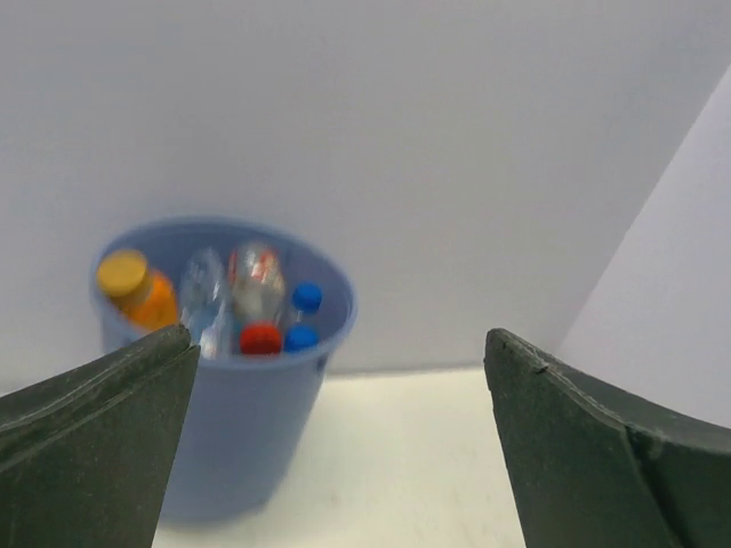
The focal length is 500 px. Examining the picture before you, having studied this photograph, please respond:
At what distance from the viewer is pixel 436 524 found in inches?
24.25

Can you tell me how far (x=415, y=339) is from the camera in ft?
2.707

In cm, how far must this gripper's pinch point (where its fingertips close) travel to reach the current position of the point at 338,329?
32.5

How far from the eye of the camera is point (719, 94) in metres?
0.759

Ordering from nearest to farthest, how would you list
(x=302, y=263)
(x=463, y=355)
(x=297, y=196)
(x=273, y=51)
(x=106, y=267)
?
1. (x=106, y=267)
2. (x=273, y=51)
3. (x=302, y=263)
4. (x=297, y=196)
5. (x=463, y=355)

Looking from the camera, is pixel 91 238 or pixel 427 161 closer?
pixel 91 238

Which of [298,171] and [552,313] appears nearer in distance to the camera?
[298,171]

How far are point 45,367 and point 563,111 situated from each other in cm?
75.2

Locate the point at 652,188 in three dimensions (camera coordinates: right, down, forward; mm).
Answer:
(482, -143, 837)

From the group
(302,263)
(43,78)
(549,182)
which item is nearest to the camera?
(43,78)

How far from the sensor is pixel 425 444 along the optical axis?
2.386 feet

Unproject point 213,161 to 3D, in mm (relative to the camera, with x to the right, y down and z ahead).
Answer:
(-167, -123, 537)

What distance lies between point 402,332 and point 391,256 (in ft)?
0.514

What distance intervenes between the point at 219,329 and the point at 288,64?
0.279 meters

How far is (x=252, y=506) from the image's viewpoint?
0.546 m

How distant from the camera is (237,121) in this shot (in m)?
0.523

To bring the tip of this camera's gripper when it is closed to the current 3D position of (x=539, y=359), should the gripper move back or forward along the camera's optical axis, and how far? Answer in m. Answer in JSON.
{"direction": "back", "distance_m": 0.036}

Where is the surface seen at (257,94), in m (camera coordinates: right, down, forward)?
(-0.113, -0.188, 0.515)

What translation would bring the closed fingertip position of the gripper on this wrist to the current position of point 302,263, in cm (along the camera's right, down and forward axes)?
(-6.2, -3.1, 40.5)

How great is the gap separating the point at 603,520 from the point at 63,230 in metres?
0.576

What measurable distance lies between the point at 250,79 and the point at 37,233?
278mm

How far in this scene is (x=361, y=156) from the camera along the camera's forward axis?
60.1 cm

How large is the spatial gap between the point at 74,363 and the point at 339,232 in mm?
377

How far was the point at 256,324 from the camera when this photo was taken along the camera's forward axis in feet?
1.544

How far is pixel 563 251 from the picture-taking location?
0.841 m

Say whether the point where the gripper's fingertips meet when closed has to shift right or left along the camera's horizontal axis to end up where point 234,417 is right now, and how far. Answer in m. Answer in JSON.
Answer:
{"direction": "left", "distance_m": 0.101}

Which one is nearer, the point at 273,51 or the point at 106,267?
the point at 106,267
